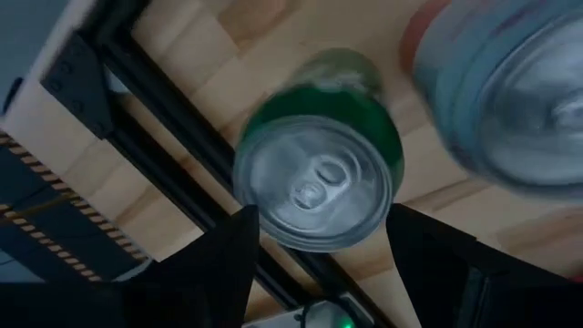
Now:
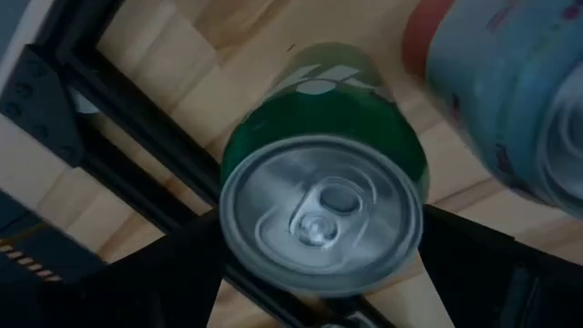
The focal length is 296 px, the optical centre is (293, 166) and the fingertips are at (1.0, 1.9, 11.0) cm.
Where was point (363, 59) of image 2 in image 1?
[367, 64]
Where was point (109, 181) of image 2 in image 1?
[132, 155]
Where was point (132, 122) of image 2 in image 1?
[157, 102]
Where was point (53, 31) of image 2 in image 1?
[97, 17]
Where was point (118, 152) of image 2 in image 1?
[141, 129]
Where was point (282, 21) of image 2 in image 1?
[296, 21]
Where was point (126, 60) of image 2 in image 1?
[154, 47]
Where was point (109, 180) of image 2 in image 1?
[132, 154]
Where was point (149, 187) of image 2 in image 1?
[167, 163]
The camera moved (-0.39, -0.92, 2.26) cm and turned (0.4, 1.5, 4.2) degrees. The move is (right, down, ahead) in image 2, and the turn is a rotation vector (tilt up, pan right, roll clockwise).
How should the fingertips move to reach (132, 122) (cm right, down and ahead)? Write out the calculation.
Same point in image 1: (157, 102)
Lens distortion: small
Without the rotation = (157, 102) rotated by (-0.4, -1.5, -4.2) degrees = (143, 114)
Shift in x = 143 - 132 = 11 px
Pixels from centre = 143 - 293 = -150 px
Depth = (focal length * move right - pixels from centre * move ahead) / shift = (296 * (-0.39) - (-150) * 2.26) / 11 = (-115.44 - (-339)) / 11 = 223.56 / 11 = 20.3 cm
Right of the camera = (x - centre x) * depth / focal length = (132 - 293) * 20.3 / 296 = -11.0 cm
Down from the camera = (y - centre y) * depth / focal length = (122 - 166) * 20.3 / 296 = -3.0 cm
Offset = (right, down, depth) - fingertips = (-11.0, -3.0, 20.3) - (1.0, 1.9, 11.0) = (-12.0, -4.9, 9.3) cm
Would closing now pinch that exact spot? no
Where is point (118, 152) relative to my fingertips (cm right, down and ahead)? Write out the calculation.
Same point in image 1: (141, 129)
Lens distortion: small
Without the rotation = (141, 129) rotated by (-0.4, -1.5, -4.2) degrees = (129, 142)
Shift in x = 129 - 118 = 11 px
Pixels from centre = 129 - 293 = -164 px
Depth = (focal length * move right - pixels from centre * move ahead) / shift = (296 * (-0.39) - (-164) * 2.26) / 11 = (-115.44 - (-370.64)) / 11 = 255.2 / 11 = 23.2 cm
Right of the camera = (x - centre x) * depth / focal length = (118 - 293) * 23.2 / 296 = -13.7 cm
Down from the camera = (y - centre y) * depth / focal length = (152 - 166) * 23.2 / 296 = -1.1 cm
Offset = (right, down, depth) - fingertips = (-13.7, -1.1, 23.2) - (1.0, 1.9, 11.0) = (-14.7, -3.0, 12.2) cm
Would closing now pinch that exact spot? no
